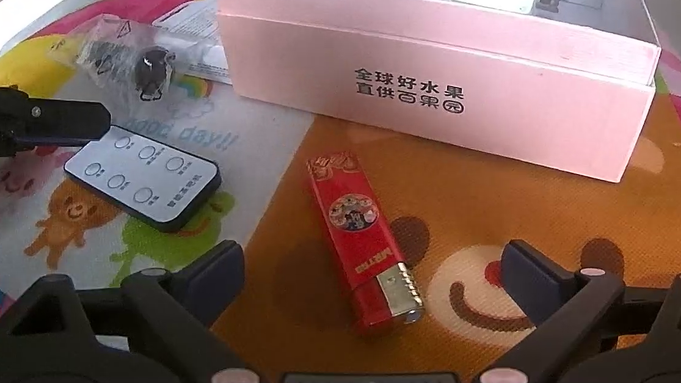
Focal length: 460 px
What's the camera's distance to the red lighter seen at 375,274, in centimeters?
Around 14.7 cm
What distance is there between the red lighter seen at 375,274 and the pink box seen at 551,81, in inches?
Around 4.0 in
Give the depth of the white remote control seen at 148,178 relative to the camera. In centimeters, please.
Around 19.3 cm
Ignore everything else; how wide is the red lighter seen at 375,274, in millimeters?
Around 21 mm
